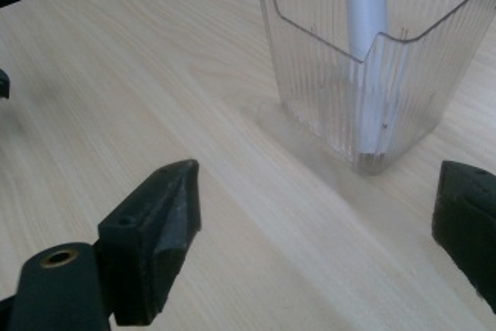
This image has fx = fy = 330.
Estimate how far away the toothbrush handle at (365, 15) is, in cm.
18.6
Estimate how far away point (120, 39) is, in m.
0.34
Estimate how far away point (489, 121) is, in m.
0.24
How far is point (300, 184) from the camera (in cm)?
22.2
